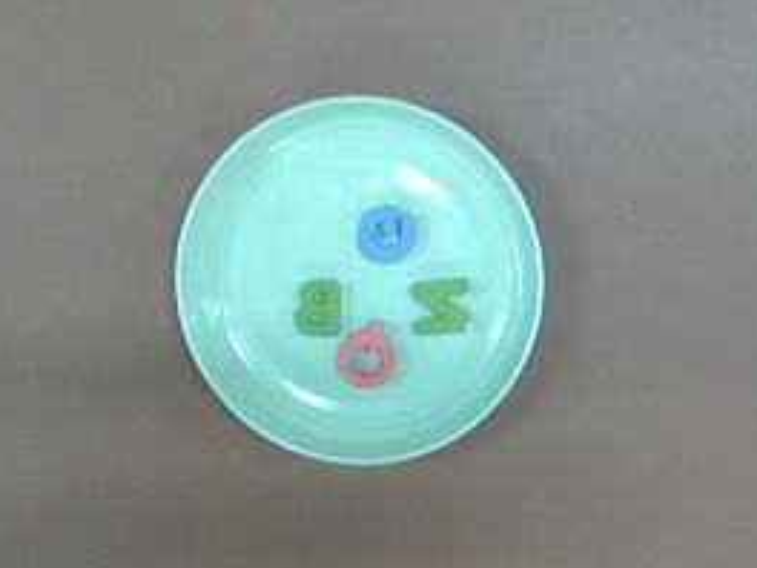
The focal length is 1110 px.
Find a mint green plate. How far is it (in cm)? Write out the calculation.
Pixel: (242, 190)
Endpoints: (228, 149), (490, 411)
Span in the image = sqrt((490 - 228)**2 + (411 - 149)**2) = 371 px
Real span ~ 19.9 cm
Distance from the camera = focal length * real span / span in the image = 1110 * 19.9 / 371 = 59.5 cm
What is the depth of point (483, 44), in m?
0.602
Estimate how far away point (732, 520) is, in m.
0.641
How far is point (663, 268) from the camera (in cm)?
61.9
